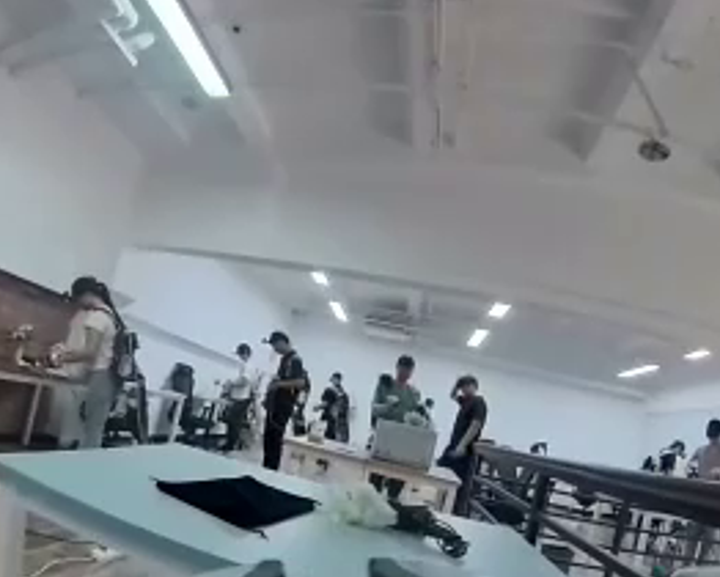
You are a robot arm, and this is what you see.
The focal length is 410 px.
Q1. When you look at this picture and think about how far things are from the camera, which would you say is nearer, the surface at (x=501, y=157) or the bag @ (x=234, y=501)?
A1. The bag @ (x=234, y=501)

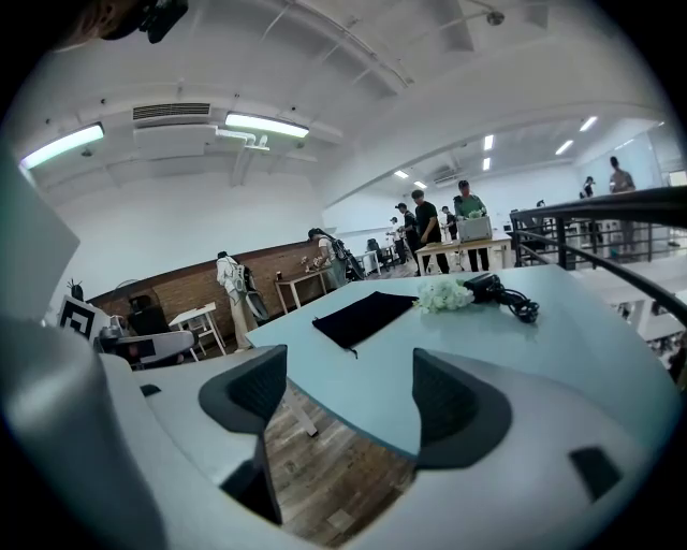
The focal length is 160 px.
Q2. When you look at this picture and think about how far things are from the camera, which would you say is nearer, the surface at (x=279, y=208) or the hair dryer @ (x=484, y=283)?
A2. The hair dryer @ (x=484, y=283)

